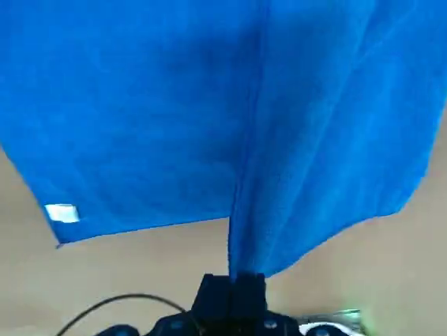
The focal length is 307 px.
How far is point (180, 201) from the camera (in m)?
0.36
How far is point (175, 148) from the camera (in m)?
0.33
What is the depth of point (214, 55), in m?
0.27
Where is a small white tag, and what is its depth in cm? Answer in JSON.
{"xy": [62, 212], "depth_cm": 36.1}
